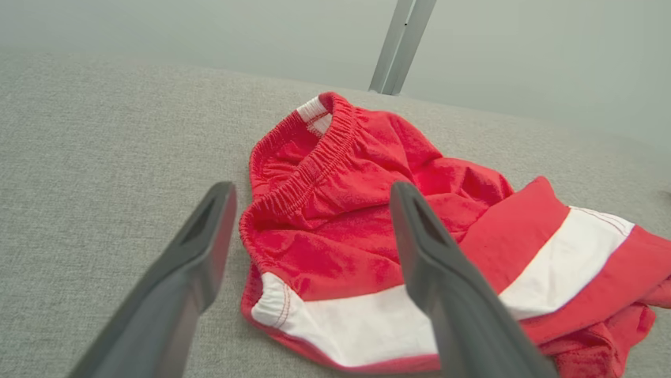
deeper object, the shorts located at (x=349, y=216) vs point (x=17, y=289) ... shorts located at (x=349, y=216)
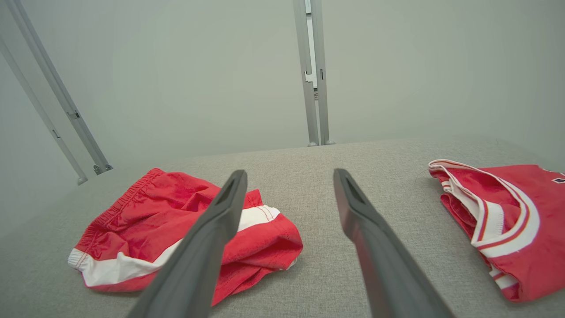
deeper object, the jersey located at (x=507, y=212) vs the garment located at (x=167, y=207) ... garment
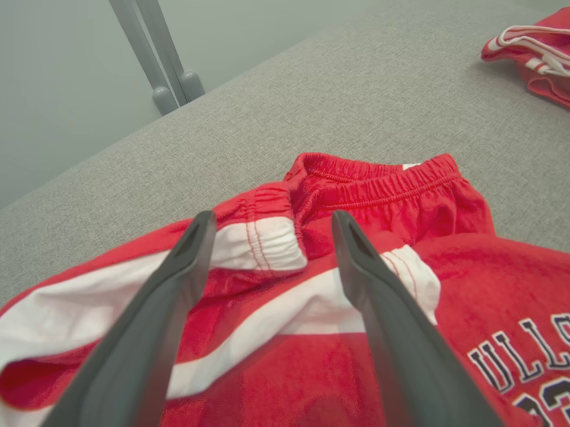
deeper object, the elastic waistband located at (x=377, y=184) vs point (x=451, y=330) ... elastic waistband located at (x=377, y=184)
